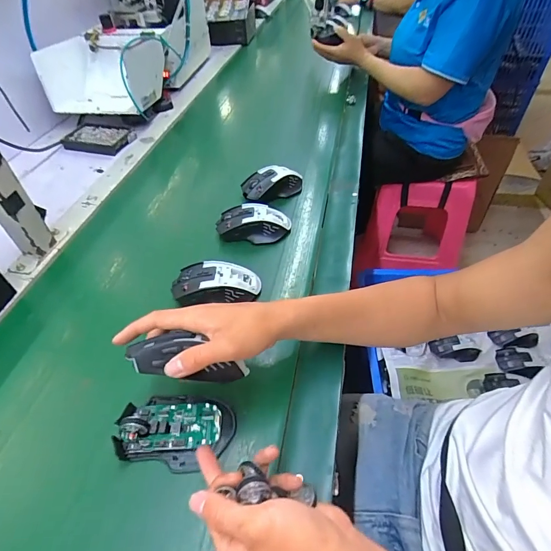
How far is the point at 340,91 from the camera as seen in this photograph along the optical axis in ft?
3.230

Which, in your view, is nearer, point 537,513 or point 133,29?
point 537,513

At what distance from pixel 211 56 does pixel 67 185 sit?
0.774 m

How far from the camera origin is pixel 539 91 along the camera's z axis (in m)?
1.863

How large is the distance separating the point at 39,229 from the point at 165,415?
0.360 m

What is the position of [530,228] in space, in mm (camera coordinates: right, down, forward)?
(1137, -210, 1629)

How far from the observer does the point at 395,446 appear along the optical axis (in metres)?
0.500

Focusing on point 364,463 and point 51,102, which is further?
point 51,102

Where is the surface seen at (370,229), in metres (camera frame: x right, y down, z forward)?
(0.327, -0.157, 1.260)

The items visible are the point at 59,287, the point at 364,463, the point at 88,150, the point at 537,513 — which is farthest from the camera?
the point at 88,150

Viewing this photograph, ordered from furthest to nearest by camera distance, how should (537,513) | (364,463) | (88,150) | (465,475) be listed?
1. (88,150)
2. (364,463)
3. (465,475)
4. (537,513)

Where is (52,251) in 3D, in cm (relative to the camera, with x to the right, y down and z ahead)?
(-34.8, -3.7, 56.9)

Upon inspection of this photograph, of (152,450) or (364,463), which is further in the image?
(364,463)

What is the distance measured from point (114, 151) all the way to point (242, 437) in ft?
2.193

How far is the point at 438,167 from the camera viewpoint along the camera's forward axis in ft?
3.660

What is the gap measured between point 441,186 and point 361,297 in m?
0.904

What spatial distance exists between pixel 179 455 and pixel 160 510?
0.152ft

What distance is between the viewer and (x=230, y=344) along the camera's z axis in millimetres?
327

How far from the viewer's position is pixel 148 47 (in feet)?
2.751

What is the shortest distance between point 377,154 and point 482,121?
0.953ft

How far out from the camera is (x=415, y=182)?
3.767ft

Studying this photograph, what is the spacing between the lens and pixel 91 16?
100.7cm

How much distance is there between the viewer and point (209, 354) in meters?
0.322
